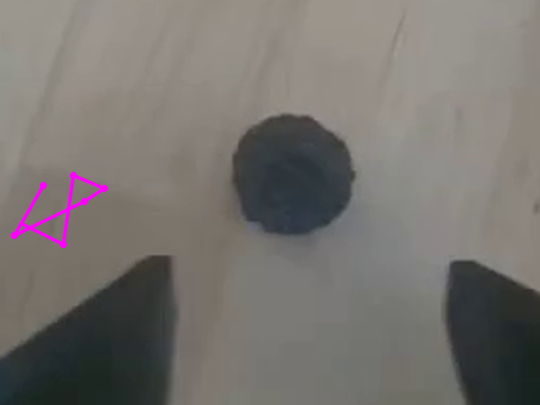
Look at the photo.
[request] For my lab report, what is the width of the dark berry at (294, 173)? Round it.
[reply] It's about 2 cm across.
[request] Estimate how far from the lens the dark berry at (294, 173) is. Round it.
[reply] About 12 cm from the camera.
